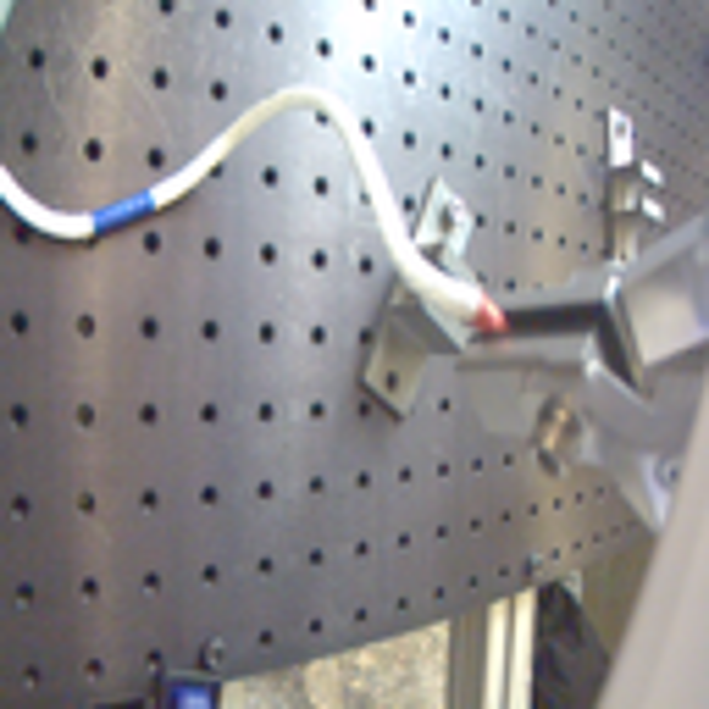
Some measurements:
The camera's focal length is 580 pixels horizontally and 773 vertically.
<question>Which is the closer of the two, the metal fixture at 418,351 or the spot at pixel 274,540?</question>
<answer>The spot at pixel 274,540.</answer>
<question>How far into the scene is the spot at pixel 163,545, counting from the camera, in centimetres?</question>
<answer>21.8 centimetres.</answer>
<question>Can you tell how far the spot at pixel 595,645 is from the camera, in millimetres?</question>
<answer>1131 millimetres.</answer>
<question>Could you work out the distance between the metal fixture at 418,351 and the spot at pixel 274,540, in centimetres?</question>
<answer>9.7 centimetres.</answer>
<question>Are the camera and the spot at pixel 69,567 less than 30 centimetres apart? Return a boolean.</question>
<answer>True</answer>
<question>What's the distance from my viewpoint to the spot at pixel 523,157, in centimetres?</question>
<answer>33.2 centimetres.</answer>
